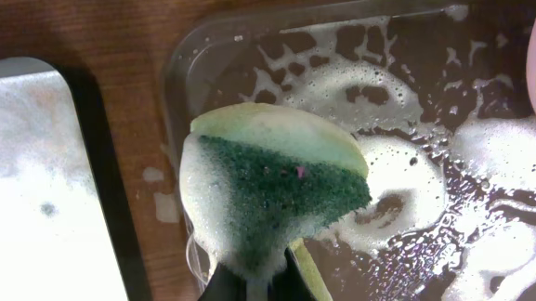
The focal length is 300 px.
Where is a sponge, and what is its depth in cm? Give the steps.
Pixel: (273, 168)
Edges: (213, 111), (311, 236)
Size in pixels = √((311 - 213)² + (236 - 111)²) = 159 px
True size ≈ 4.5 cm
Distance from the camera = focal length × true size / size in pixels = 300 × 4.5 / 159 = 8.5 cm
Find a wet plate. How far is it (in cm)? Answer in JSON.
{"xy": [401, 65], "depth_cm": 20.2}
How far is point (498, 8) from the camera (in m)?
0.191
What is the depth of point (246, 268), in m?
0.069
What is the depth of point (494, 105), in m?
0.205
